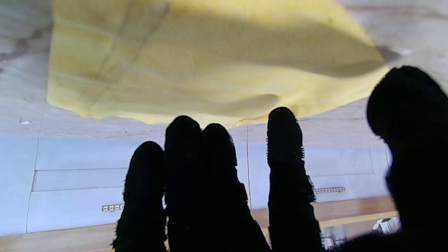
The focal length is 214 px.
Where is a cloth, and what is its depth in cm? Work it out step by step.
Pixel: (206, 57)
Endpoints: (49, 61), (386, 61)
Apparent size = 386 − 49 = 337 px
Actual size ≈ 14.2 cm
Distance = focal length × actual size / apparent size = 214 × 14.2 / 337 = 9.0 cm
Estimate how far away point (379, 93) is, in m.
0.073
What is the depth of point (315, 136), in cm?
30.2
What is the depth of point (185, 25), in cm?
6.8
